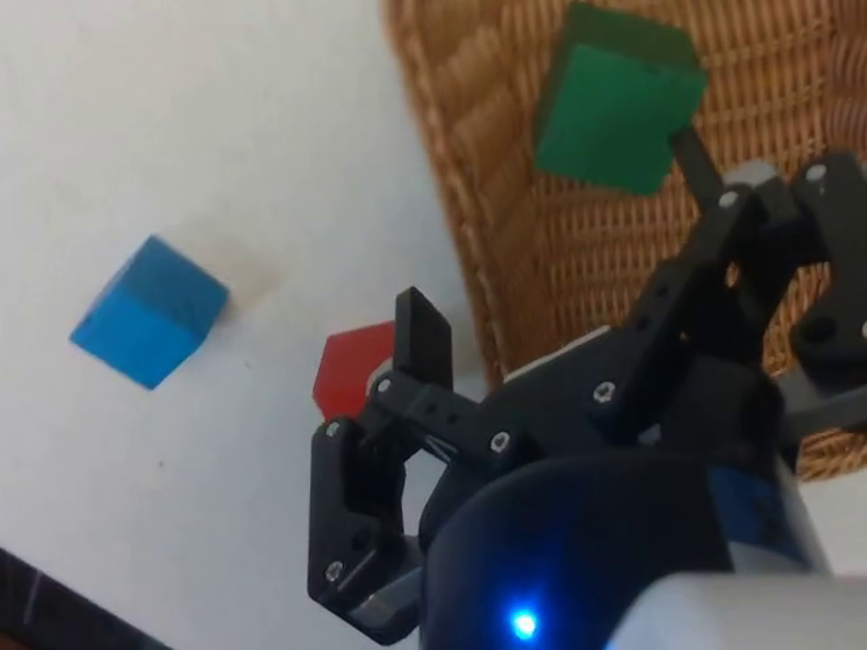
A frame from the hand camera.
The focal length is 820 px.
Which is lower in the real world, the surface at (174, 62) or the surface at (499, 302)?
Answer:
The surface at (174, 62).
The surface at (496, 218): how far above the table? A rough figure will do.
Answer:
0.05 meters.
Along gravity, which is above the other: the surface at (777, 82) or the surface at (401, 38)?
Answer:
The surface at (401, 38).
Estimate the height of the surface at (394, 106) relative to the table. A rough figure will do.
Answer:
0.00 meters.
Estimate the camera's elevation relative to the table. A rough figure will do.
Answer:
0.36 meters.
